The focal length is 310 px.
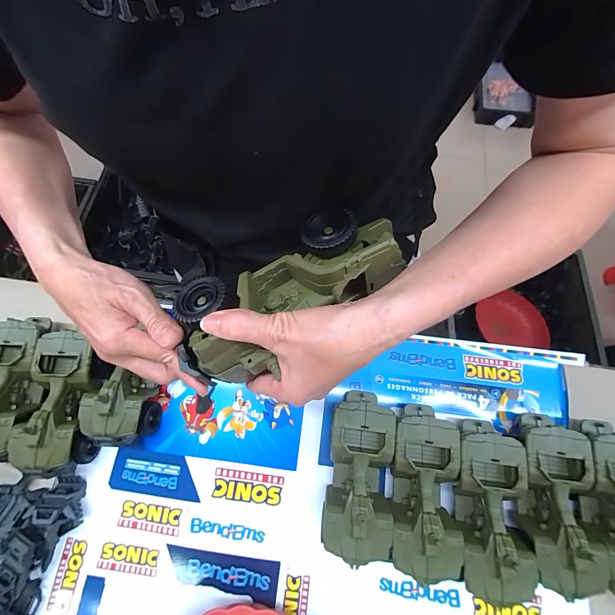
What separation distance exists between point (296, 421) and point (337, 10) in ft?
1.434

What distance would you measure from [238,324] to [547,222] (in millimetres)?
208

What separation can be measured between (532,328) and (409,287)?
1040 millimetres

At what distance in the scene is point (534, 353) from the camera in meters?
0.475

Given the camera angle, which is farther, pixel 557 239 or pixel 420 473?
pixel 420 473

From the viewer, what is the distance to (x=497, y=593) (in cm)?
33.3

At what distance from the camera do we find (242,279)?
9.23 inches

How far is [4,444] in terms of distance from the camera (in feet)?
1.260

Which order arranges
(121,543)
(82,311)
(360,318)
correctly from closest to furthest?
(360,318) → (82,311) → (121,543)

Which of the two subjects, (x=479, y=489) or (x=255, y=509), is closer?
(x=479, y=489)

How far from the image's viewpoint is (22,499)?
398 mm

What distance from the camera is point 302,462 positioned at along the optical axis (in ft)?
1.431

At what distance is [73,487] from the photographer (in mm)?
415

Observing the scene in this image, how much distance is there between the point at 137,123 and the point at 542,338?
3.822ft

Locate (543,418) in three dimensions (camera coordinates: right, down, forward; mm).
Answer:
(317, 149, 412)

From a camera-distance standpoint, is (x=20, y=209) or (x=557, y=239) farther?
(x=20, y=209)

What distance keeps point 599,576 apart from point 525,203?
422 mm

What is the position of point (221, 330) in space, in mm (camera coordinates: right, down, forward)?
(-56, 15, 199)

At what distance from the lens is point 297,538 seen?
0.405 meters

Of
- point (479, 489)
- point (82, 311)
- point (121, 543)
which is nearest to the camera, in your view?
point (82, 311)

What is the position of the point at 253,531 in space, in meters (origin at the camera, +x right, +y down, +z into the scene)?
(-0.072, 0.297, 0.407)

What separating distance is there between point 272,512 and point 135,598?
19.4cm

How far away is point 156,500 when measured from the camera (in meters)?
0.419
